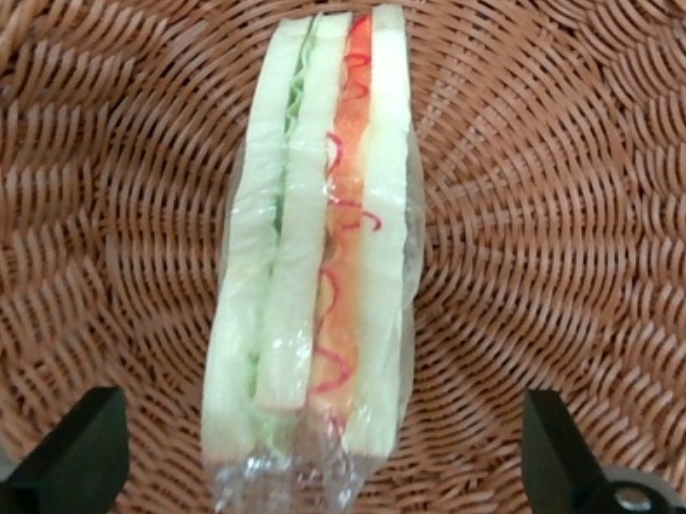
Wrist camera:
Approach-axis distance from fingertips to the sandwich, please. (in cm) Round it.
2 cm
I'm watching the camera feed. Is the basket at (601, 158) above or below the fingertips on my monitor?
Above
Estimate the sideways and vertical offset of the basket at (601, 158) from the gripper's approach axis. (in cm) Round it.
Right by 10 cm and up by 5 cm
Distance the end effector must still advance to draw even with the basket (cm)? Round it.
11 cm
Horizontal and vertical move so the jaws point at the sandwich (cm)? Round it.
Left by 0 cm and up by 3 cm
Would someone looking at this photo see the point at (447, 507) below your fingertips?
Yes
